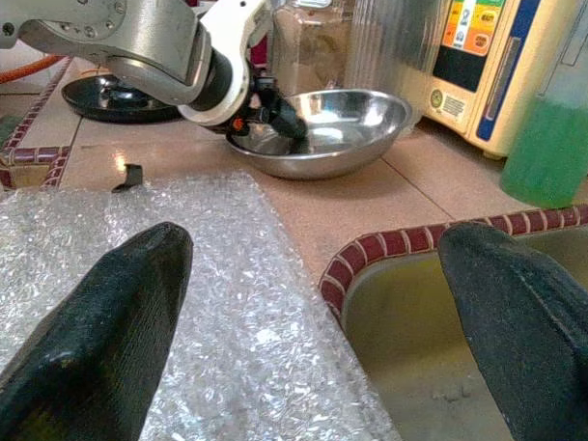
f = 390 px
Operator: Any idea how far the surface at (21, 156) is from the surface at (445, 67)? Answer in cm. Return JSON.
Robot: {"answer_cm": 42.0}
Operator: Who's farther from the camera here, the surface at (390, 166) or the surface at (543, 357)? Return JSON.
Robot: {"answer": "surface at (390, 166)"}
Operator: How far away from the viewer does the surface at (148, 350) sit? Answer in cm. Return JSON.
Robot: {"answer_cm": 7.0}
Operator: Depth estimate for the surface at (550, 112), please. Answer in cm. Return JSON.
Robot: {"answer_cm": 29.8}
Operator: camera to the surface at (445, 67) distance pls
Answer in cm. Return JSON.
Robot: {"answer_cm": 40.7}
